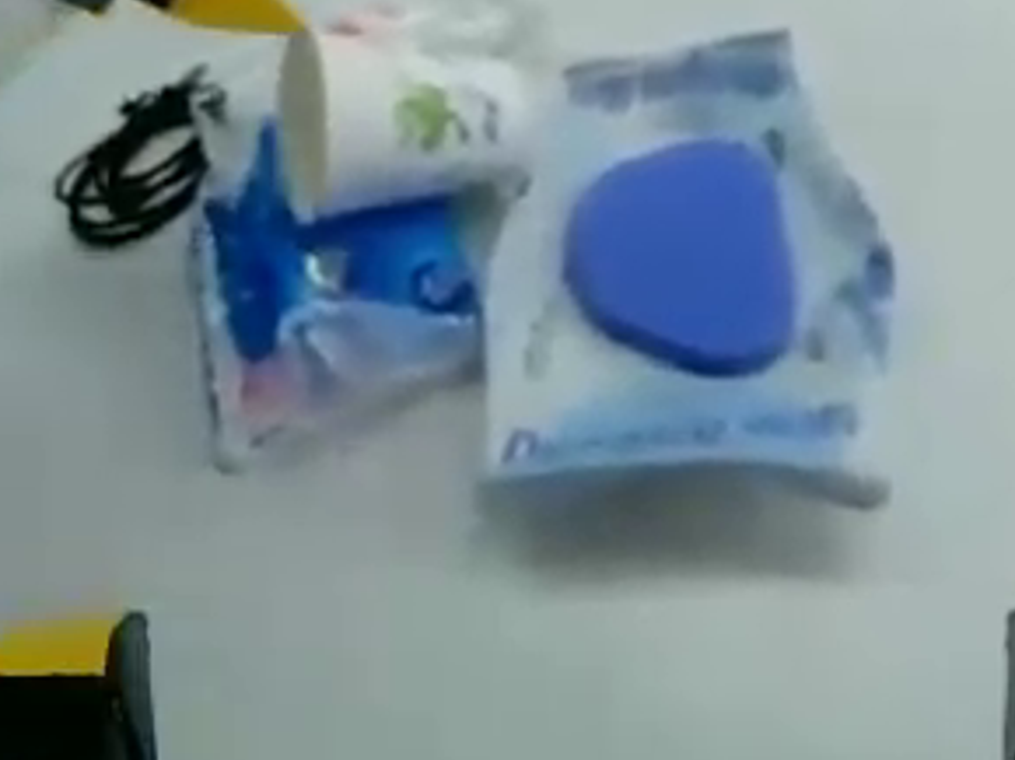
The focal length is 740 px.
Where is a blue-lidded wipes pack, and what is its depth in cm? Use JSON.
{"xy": [593, 397], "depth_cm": 20.4}
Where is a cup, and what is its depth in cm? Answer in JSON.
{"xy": [390, 120], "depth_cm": 23.6}
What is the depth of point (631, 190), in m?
0.262
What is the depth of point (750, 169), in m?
0.266
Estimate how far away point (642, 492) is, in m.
0.204
